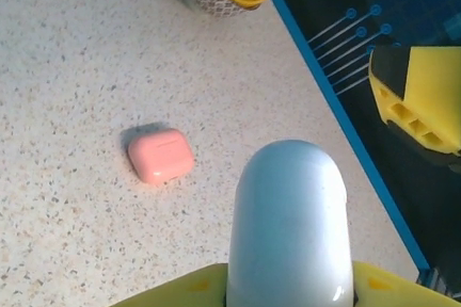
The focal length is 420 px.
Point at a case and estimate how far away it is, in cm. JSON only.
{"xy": [290, 238], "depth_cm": 6.5}
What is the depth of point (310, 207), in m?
0.068
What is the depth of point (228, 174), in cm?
44.0
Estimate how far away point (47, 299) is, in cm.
26.0
